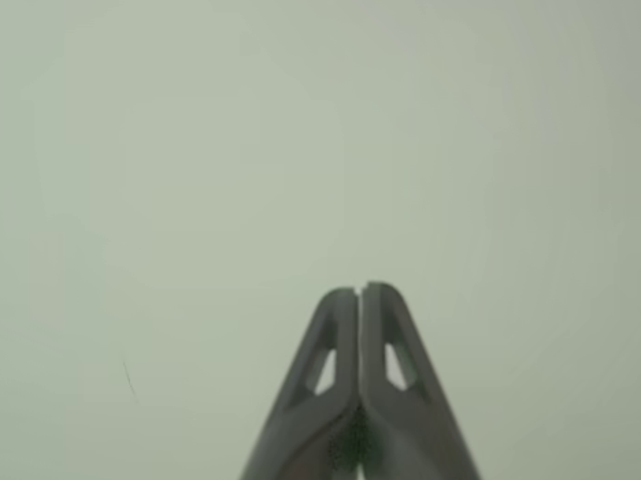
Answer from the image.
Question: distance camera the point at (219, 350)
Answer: 88.1 centimetres.

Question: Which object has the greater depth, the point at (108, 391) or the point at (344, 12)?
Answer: The point at (108, 391).

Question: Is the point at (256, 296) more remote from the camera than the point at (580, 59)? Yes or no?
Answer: Yes.

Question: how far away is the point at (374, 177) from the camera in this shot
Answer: 77.1 centimetres.

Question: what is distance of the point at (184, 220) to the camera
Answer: 80.2 centimetres.

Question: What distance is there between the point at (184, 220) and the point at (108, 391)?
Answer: 28.4 centimetres.

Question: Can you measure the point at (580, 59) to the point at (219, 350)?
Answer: 54.6 centimetres.

